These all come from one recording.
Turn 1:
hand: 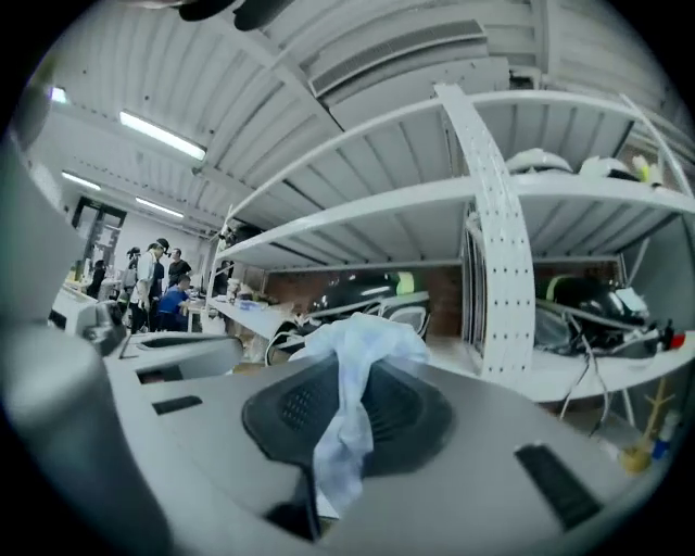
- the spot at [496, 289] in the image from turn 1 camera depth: 244 millimeters
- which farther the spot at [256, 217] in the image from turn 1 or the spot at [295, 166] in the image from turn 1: The spot at [256, 217] in the image from turn 1
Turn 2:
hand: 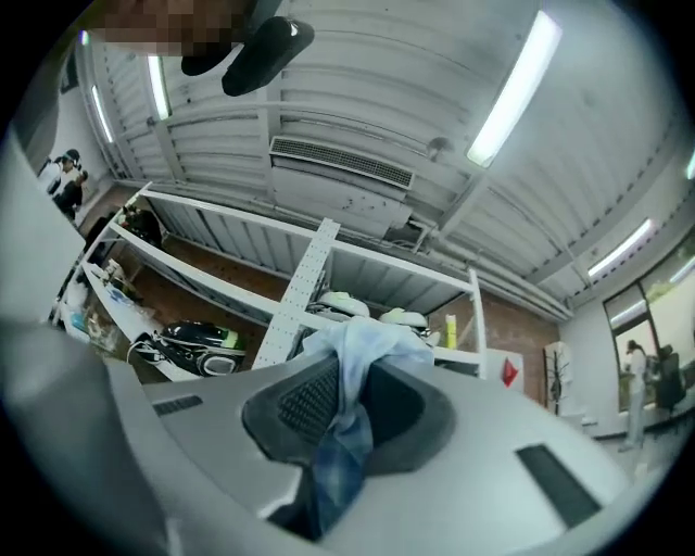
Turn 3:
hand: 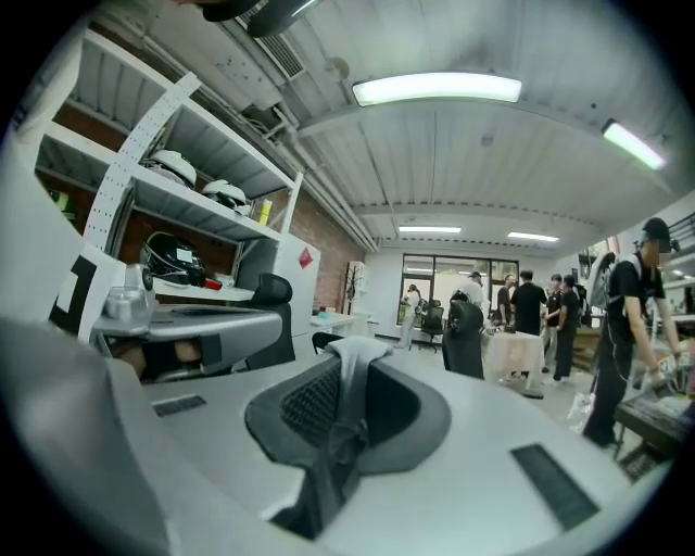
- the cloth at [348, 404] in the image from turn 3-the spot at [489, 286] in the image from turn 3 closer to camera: The cloth at [348, 404] in the image from turn 3
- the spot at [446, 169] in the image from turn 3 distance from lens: 1793 millimeters
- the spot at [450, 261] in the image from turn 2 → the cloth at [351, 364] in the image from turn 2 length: 1809 millimeters
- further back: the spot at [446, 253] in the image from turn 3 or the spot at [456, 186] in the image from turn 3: The spot at [446, 253] in the image from turn 3
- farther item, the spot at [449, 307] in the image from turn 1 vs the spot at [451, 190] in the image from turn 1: The spot at [449, 307] in the image from turn 1
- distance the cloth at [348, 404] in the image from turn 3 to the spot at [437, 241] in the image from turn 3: 4848 millimeters
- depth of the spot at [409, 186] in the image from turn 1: 884 millimeters
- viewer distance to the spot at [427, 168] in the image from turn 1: 728 millimeters
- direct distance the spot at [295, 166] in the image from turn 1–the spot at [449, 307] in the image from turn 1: 1147 millimeters
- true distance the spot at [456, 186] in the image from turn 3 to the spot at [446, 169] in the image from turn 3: 398 millimeters
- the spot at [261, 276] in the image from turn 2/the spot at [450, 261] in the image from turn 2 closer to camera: The spot at [261, 276] in the image from turn 2
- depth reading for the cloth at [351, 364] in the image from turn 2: 95 millimeters
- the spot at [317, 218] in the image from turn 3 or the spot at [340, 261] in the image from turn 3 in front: The spot at [317, 218] in the image from turn 3
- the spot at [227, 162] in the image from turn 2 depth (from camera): 1542 millimeters
